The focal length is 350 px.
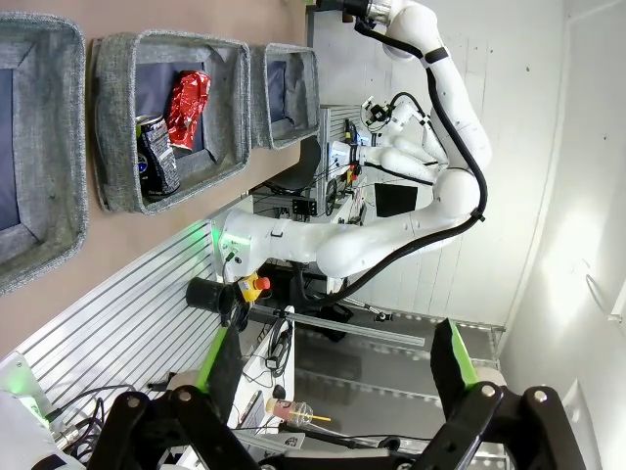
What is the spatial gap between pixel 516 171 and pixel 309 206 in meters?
2.195

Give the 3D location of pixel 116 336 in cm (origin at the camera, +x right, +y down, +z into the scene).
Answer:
(-40.3, 19.6, 62.2)

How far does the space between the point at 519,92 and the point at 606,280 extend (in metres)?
1.951

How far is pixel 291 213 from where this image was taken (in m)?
2.255

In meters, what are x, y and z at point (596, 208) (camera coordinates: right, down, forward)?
(2.019, -0.226, 1.978)

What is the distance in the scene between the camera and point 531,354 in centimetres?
263.2

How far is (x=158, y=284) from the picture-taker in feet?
2.447

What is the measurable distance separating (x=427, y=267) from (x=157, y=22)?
363.6 centimetres

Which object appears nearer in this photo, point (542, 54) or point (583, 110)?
point (583, 110)

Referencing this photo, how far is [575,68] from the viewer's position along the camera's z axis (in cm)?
229.1

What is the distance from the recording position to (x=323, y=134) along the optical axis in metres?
1.862

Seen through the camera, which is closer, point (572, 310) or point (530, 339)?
point (572, 310)

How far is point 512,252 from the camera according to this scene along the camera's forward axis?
3261 millimetres

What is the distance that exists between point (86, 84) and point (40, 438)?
17.99 inches

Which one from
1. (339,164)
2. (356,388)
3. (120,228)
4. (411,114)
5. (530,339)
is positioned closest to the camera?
(120,228)

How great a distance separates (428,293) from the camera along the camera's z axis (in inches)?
148.79

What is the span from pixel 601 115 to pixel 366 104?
1.895m

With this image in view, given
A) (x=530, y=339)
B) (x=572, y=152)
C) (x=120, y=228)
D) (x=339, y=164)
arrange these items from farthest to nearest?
(x=530, y=339)
(x=572, y=152)
(x=339, y=164)
(x=120, y=228)

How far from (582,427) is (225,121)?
243.7 centimetres

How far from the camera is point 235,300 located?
3.326ft

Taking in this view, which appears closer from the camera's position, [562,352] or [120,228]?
[120,228]

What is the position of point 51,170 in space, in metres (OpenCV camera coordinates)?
(-0.276, -0.072, 0.292)

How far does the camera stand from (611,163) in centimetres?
177.6
